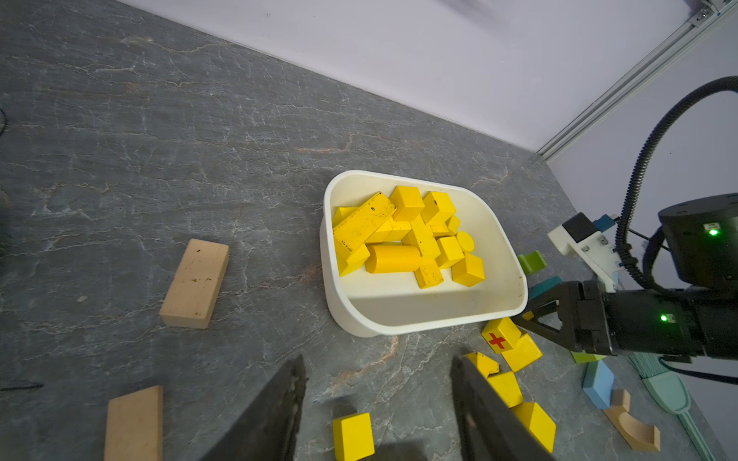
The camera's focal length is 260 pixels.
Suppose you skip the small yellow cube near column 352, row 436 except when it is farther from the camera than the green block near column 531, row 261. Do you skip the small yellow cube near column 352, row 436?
Yes

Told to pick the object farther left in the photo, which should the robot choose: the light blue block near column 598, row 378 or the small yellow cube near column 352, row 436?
The small yellow cube

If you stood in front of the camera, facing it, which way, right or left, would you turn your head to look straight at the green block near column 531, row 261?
Left

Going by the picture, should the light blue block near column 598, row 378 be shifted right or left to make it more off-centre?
Right

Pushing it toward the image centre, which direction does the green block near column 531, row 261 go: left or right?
Left

